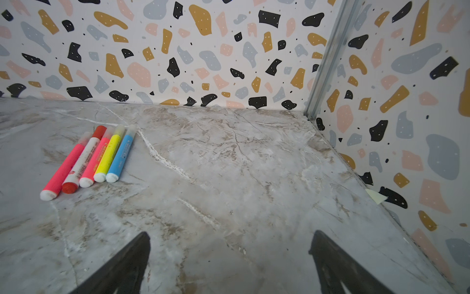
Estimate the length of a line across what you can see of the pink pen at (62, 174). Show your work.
Actual span ≈ 12.3 cm
Endpoints: (44, 200), (91, 135)
Span in the image = √((91 − 44)² + (200 − 135)²) = 80 px
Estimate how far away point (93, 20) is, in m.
0.372
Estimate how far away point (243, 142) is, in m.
0.344
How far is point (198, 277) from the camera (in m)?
0.164
